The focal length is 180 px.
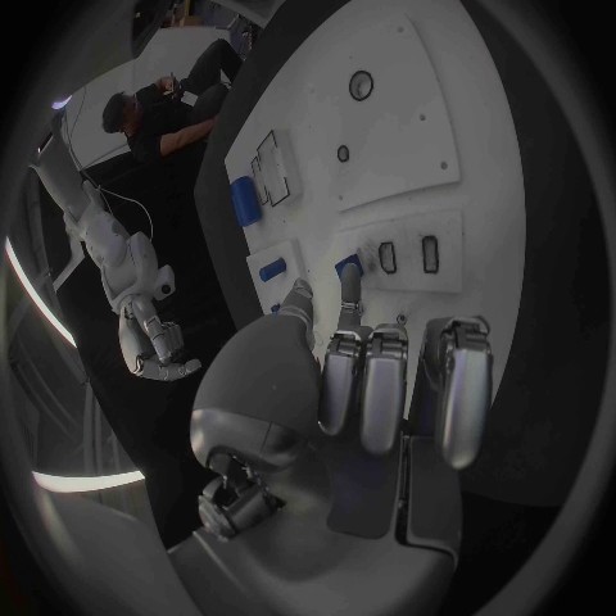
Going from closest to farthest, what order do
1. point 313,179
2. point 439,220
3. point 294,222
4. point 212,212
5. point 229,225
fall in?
point 439,220, point 313,179, point 294,222, point 229,225, point 212,212

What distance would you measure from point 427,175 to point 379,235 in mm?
58

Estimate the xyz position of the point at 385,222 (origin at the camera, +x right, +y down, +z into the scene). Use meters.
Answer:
(0.062, -0.058, 0.131)

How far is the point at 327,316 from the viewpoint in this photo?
245mm

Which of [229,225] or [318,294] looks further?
[229,225]

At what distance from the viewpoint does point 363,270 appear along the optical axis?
166 millimetres

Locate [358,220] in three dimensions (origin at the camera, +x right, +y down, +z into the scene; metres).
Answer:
(0.046, -0.069, 0.156)

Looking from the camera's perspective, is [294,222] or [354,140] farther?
[294,222]

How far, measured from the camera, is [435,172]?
88 mm

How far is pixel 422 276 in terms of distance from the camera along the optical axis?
12.6cm

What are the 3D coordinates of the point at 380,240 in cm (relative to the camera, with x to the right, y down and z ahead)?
(6.1, -4.8, 14.1)

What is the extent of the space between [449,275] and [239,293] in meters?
0.494

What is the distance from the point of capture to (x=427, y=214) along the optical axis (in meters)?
0.105

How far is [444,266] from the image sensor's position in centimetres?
10.9

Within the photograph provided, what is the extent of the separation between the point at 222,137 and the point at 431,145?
38.2 centimetres

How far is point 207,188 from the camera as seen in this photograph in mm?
407

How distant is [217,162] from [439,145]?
0.426 meters

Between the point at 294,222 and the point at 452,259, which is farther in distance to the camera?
the point at 294,222

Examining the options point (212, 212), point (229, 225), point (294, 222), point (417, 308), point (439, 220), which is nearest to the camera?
point (439, 220)

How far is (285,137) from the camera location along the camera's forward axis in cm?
16.5

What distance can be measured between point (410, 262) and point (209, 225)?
1.877ft

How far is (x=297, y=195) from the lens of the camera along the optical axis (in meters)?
0.190

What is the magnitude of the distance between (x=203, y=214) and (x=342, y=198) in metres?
0.559
